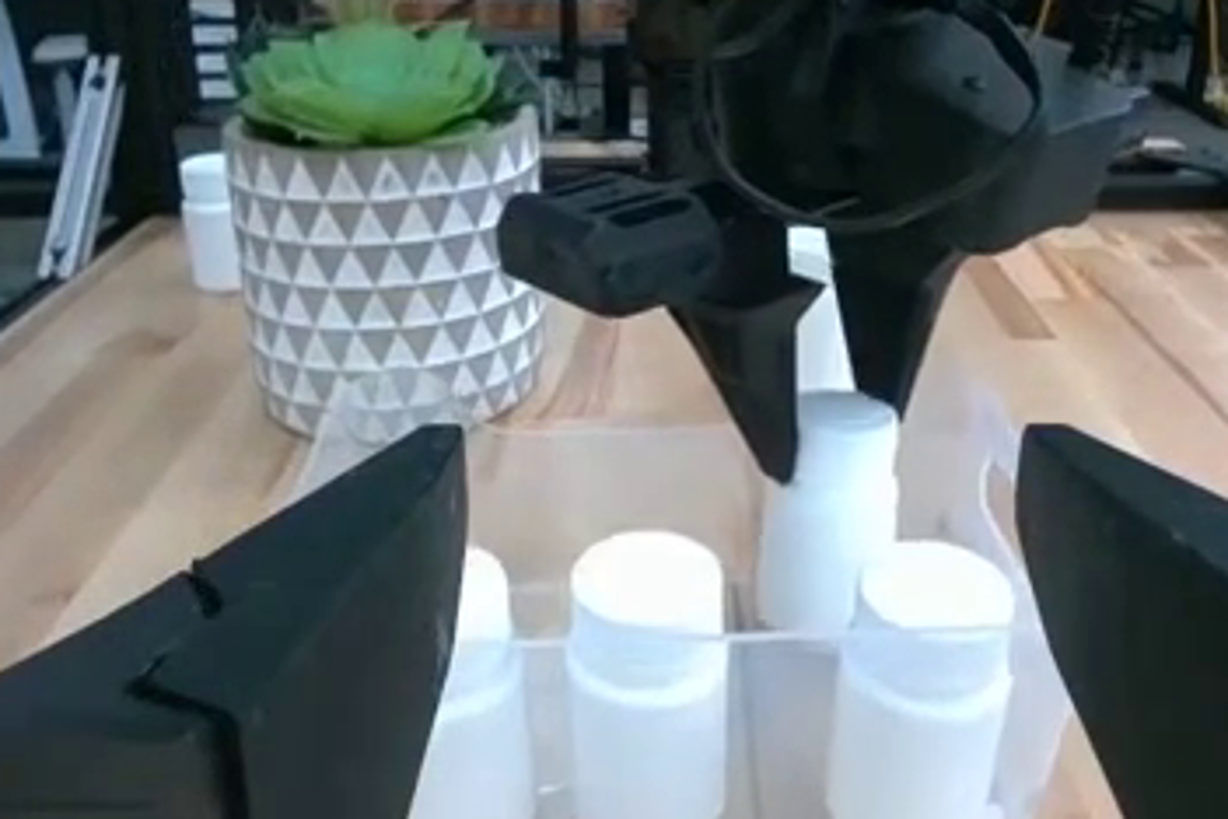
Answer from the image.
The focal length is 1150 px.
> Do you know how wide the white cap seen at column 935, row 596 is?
About 32 mm across.
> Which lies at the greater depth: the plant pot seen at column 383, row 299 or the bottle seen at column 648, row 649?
My answer is the plant pot.
